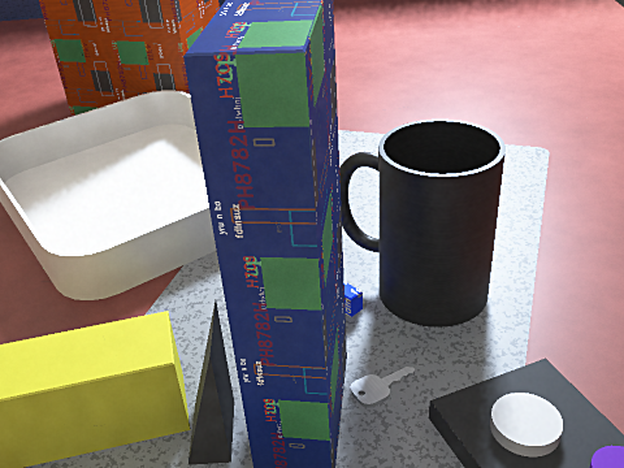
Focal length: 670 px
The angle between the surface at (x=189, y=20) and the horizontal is 90°.
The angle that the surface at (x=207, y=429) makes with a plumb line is 0°.
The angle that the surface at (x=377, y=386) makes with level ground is 1°.
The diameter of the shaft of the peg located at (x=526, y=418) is 3.5 centimetres.
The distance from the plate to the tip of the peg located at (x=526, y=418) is 0.8 centimetres.
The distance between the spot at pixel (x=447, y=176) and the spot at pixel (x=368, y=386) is 13.2 centimetres.
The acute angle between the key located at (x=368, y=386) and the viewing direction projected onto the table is 62°.
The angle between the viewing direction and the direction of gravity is 55°.
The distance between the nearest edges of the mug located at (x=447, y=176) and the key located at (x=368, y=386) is 4.1 centimetres.
